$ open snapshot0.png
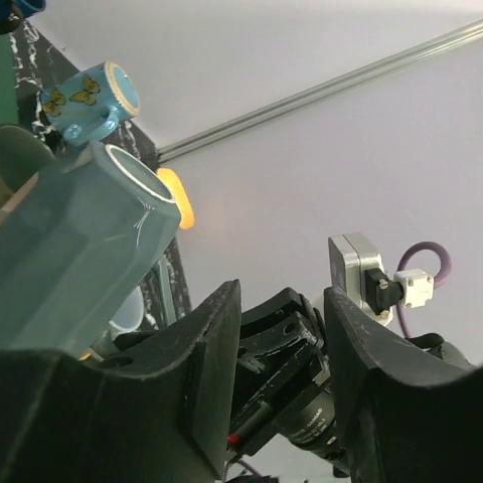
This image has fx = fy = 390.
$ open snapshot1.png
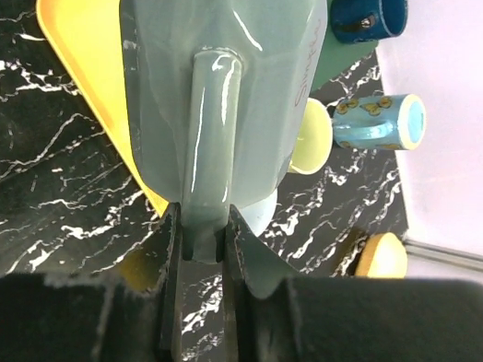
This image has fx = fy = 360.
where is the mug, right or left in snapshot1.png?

Right

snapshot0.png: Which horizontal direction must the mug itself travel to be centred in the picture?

Right

